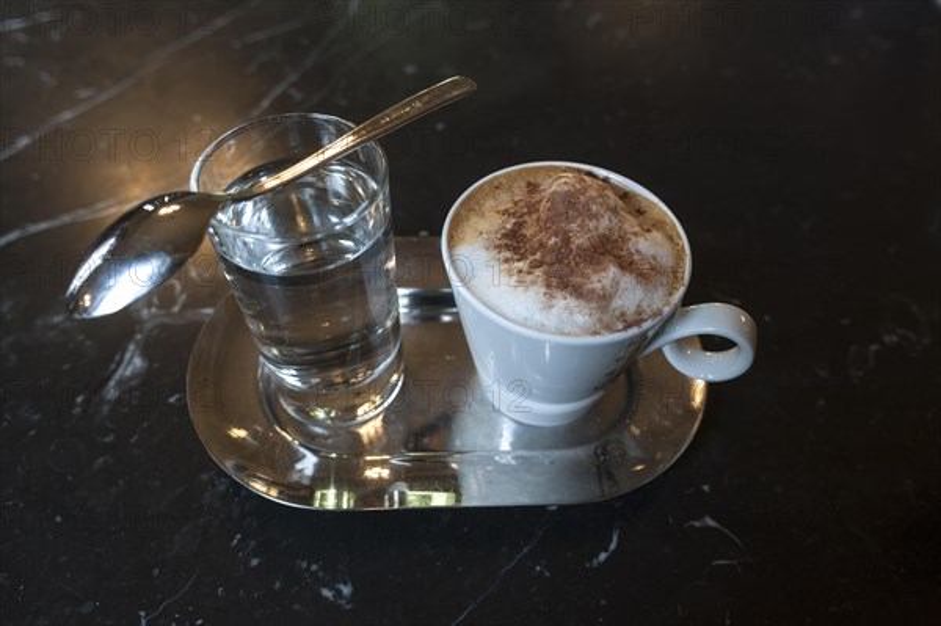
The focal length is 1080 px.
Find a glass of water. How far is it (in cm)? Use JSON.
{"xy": [309, 270], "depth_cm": 34.5}
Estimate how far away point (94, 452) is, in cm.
37.7
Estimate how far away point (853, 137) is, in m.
0.491
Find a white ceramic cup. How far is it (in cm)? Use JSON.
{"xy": [588, 360], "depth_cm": 32.9}
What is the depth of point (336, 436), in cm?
37.6
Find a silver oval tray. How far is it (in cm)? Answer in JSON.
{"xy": [436, 421], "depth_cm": 38.1}
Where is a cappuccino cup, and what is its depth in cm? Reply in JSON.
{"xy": [576, 287], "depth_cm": 32.9}
